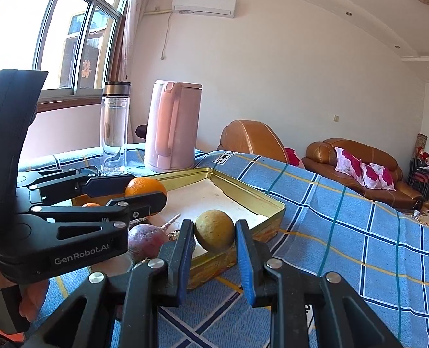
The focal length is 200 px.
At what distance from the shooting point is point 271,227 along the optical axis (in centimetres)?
27.6

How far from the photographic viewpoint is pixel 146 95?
238.6cm

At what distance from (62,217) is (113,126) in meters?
0.34

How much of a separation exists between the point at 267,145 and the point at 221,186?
1028 mm

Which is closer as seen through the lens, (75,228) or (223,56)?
(75,228)

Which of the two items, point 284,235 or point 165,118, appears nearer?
point 284,235

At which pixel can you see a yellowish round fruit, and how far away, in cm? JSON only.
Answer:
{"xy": [214, 230], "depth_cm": 11.0}

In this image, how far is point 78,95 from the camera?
4.551 feet

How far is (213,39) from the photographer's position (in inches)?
83.70

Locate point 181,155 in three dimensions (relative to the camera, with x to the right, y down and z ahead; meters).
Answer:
(-0.082, -0.046, 0.491)

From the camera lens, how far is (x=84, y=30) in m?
1.12

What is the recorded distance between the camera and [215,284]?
0.668 ft

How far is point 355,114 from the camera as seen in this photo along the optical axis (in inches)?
95.17

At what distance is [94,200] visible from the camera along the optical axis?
188 millimetres

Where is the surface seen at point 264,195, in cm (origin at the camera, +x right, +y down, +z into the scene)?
(8.7, 3.6, 33.4)

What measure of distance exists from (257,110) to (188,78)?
98.4 centimetres

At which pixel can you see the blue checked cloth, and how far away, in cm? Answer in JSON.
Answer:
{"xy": [356, 210], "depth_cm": 32.9}

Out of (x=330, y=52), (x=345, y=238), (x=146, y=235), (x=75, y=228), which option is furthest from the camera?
(x=330, y=52)

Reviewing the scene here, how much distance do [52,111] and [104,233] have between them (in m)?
1.52
